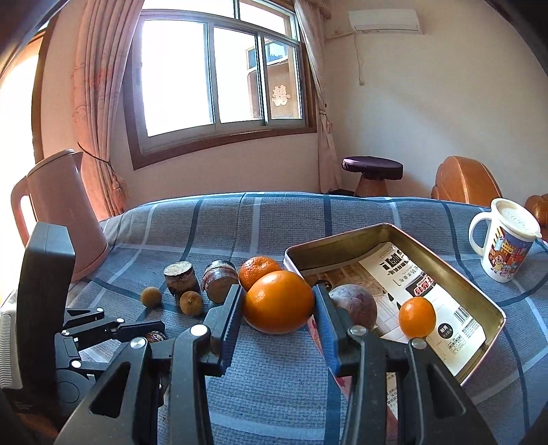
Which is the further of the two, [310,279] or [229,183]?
[229,183]

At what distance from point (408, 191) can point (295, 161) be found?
1329mm

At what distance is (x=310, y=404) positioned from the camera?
0.384 ft

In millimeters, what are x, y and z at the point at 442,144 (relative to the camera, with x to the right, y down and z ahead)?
(1733, -950, 1520)

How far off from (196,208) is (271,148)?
4.805 feet

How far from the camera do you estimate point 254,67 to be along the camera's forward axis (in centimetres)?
135.0

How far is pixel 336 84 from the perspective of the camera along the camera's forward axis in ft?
6.230

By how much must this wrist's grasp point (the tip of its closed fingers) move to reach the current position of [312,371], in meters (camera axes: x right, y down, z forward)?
(0.029, 0.073, 0.014)

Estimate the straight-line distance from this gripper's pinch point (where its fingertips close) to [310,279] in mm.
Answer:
113

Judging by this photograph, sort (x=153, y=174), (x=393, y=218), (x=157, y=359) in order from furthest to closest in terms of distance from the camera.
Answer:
(x=153, y=174), (x=393, y=218), (x=157, y=359)

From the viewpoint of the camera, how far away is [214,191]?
133.4cm

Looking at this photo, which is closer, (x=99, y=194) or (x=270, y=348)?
(x=270, y=348)

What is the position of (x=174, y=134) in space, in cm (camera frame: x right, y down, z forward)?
(-60.8, -60.5, 104.8)

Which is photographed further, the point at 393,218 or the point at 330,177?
the point at 330,177

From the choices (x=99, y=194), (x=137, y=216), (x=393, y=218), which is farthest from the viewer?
(x=99, y=194)

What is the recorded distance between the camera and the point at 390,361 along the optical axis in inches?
2.45

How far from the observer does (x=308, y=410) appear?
112 mm

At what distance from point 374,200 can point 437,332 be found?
0.706ft

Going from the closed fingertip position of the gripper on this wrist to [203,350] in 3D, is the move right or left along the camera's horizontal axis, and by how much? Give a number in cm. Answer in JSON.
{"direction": "left", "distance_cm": 2.9}

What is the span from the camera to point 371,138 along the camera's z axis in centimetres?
200.6

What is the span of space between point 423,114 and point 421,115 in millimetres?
26

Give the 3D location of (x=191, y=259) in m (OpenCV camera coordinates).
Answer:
(-0.123, 0.035, 0.287)

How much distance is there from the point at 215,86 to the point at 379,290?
150.7cm

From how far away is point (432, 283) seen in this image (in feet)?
0.616

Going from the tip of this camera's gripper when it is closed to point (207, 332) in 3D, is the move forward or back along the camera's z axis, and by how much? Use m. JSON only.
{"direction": "back", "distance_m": 0.055}

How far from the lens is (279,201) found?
0.314 m

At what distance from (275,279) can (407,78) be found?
2.515m
